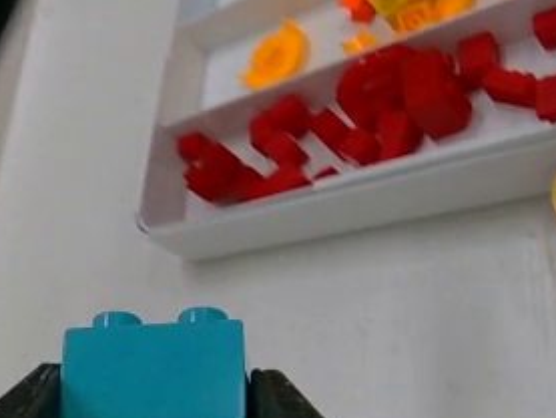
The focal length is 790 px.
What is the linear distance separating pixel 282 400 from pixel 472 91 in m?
0.328

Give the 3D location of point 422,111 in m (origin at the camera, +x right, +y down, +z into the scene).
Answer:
(0.069, -0.046, 0.401)

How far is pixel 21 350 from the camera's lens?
1.837 ft

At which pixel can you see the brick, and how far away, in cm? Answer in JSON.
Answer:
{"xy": [157, 392], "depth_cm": 12.5}

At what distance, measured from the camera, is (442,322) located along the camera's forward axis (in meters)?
0.384

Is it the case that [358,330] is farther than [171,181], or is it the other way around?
[171,181]

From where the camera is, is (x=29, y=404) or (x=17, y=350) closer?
(x=29, y=404)

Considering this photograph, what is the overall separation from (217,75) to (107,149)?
11.1cm

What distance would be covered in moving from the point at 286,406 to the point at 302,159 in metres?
0.355

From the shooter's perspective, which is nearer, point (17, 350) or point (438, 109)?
point (438, 109)

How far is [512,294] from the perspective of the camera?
0.371 m

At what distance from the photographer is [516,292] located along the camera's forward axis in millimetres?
371

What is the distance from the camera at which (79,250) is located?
570 millimetres

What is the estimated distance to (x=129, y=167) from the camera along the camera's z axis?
0.577 meters

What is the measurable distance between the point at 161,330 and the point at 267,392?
0.021 meters

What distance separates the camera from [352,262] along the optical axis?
429 mm

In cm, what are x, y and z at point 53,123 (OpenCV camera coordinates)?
(-19.1, -7.2, 66.3)

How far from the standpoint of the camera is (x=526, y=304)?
1.199 feet
